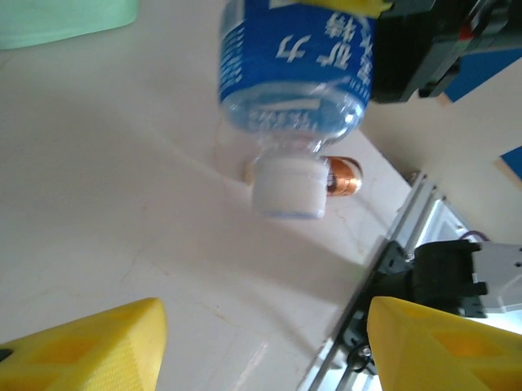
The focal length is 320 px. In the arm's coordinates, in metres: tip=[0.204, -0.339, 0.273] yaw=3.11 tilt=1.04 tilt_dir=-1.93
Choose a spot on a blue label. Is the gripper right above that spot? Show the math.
Blue label: at (274, 40)
Spot straight below the gripper: (135, 355)
Gap right in the picture ~ -0.009 m (as if seen from straight overhead; perspective puts the point's pixel right of the landing spot)
Gap up in the picture ~ 0.090 m
Picture right, in the arm's axes = (cos(yaw), sin(yaw)) = (cos(3.11), sin(3.11)) = (-1.000, 0.032)
Picture up, in the arm's axes = (-sin(yaw), cos(yaw)) = (-0.032, -1.000)
Move = gap right * picture right + gap up * picture up = -0.009 * (-1.000, 0.032) + 0.090 * (-0.032, -1.000) = (0.006, -0.090) m
New position = tip + move = (0.204, -0.339) + (0.006, -0.090) = (0.210, -0.429) m
Distance to move = sqrt(0.006**2 + (-0.090)**2) = 0.090 m
Lined up (within 0.02 m)? 0.090 >= 0.02, so no
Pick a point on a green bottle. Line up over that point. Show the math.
Green bottle: at (29, 22)
Spot straight below the gripper: (135, 355)
Gap right in the picture ~ -0.170 m
Gap up in the picture ~ 0.312 m
Picture right, in the arm's axes = (cos(yaw), sin(yaw)) = (cos(3.11), sin(3.11)) = (-1.000, 0.032)
Picture up, in the arm's axes = (-sin(yaw), cos(yaw)) = (-0.032, -1.000)
Move = gap right * picture right + gap up * picture up = -0.170 * (-1.000, 0.032) + 0.312 * (-0.032, -1.000) = (0.160, -0.317) m
New position = tip + move = (0.204, -0.339) + (0.160, -0.317) = (0.364, -0.656) m
Distance to move = sqrt(0.160**2 + (-0.317)**2) = 0.355 m
Lined up to begin with (within 0.02 m)? 0.355 >= 0.02, so no
